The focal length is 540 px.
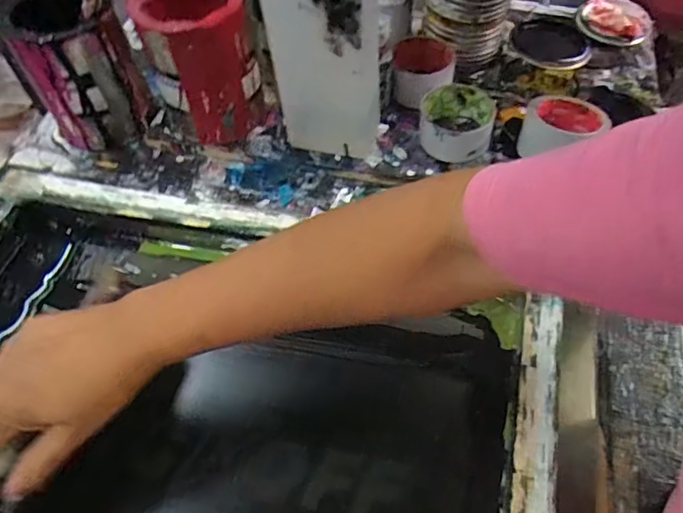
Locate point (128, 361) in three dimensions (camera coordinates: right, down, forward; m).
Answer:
(-0.135, 0.068, 0.370)

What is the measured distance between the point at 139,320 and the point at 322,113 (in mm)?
303

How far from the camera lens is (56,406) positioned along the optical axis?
36.4cm

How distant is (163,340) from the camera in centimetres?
37.1

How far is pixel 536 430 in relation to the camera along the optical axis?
397mm

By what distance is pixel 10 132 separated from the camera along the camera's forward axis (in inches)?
78.34

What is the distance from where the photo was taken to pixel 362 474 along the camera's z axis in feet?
1.381

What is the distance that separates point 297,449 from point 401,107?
398 mm

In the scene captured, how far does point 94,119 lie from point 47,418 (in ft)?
1.231

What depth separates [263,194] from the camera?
611 millimetres

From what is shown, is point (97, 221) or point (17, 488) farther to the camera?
point (97, 221)

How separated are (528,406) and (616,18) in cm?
62.9

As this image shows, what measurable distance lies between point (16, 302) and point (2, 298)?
14 mm

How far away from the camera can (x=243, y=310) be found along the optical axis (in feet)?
1.191

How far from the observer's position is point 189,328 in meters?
0.370

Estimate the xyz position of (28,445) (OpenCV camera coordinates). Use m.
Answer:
(-0.199, 0.122, 0.377)

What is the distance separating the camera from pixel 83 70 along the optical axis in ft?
1.952

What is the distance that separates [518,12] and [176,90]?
509mm

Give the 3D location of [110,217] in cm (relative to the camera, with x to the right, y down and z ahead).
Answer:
(-22.1, -3.7, 56.3)

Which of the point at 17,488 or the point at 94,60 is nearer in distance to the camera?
the point at 17,488

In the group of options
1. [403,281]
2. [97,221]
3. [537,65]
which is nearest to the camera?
[403,281]

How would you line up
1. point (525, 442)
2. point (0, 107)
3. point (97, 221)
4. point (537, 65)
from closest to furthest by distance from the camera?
1. point (525, 442)
2. point (97, 221)
3. point (537, 65)
4. point (0, 107)

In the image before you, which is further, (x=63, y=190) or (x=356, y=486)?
(x=63, y=190)
